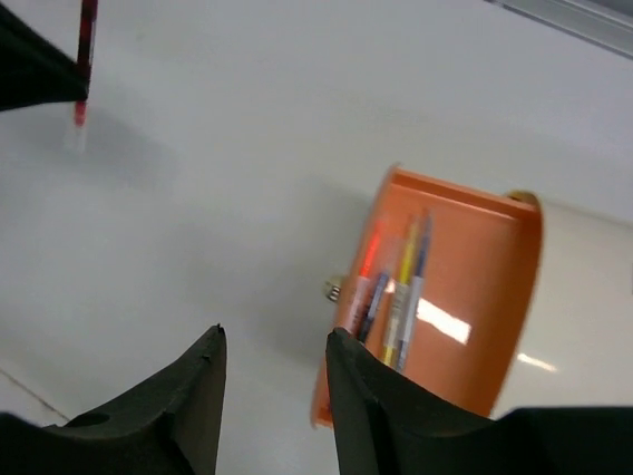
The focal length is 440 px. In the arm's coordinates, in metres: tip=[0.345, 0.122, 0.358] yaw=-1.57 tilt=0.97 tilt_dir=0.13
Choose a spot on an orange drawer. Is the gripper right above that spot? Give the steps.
Orange drawer: at (478, 335)
Spot straight below the gripper: (339, 322)
Offset right in the image ~ 0.110 m
Offset up in the image ~ -0.007 m
Image right, in the arm's axes = (cos(yaw), sin(yaw)) = (cos(-1.57), sin(-1.57)) = (0.001, -1.000)
Image up, in the arm's axes = (-sin(yaw), cos(yaw)) = (1.000, 0.001)
Move = offset right * image right + offset up * image up = 0.110 * (0.001, -1.000) + (-0.007) * (1.000, 0.001) = (-0.007, -0.110) m
Goal = tip + move = (0.345, 0.122) + (-0.007, -0.110) = (0.338, 0.012) m
Length of the move = sqrt((-0.007)**2 + (-0.110)**2) = 0.110 m
Lined up (within 0.02 m)? 0.110 >= 0.02, so no
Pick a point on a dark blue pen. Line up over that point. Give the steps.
Dark blue pen: at (421, 248)
Spot straight below the gripper: (339, 322)
Offset right in the image ~ 0.073 m
Offset up in the image ~ 0.057 m
Image right, in the arm's axes = (cos(yaw), sin(yaw)) = (cos(-1.57), sin(-1.57)) = (0.001, -1.000)
Image up, in the arm's axes = (-sin(yaw), cos(yaw)) = (1.000, 0.001)
Move = offset right * image right + offset up * image up = 0.073 * (0.001, -1.000) + 0.057 * (1.000, 0.001) = (0.057, -0.073) m
Goal = tip + move = (0.345, 0.122) + (0.057, -0.073) = (0.402, 0.049) m
Length of the move = sqrt(0.057**2 + (-0.073)**2) = 0.093 m
Lined up to begin with (within 0.02 m)? 0.093 >= 0.02, so no
